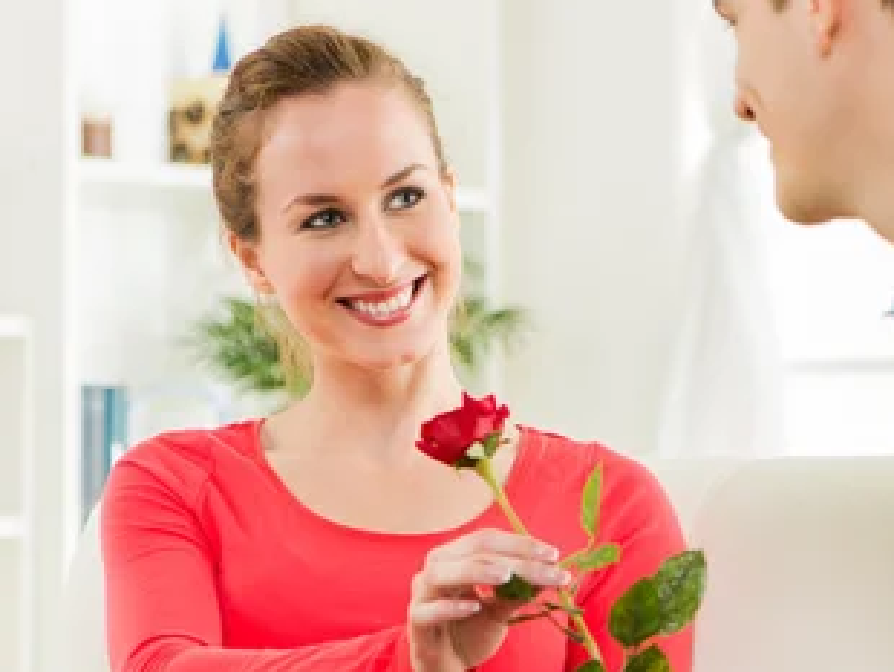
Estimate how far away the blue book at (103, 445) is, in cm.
449.6
